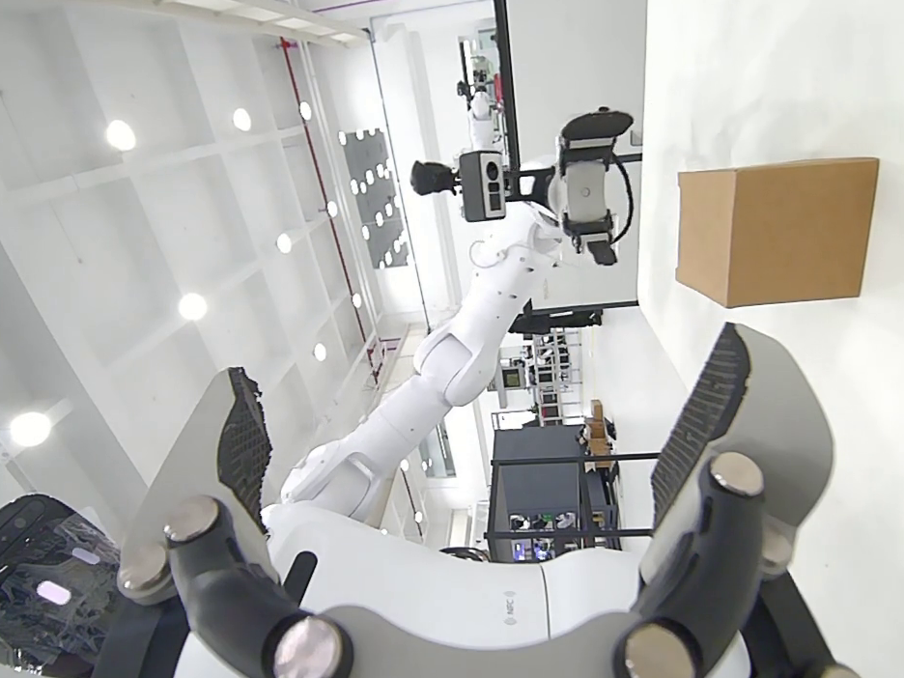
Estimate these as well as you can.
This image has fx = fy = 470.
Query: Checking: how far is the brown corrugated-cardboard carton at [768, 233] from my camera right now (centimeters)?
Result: 26.4
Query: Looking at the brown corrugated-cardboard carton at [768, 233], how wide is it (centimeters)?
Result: 11.4
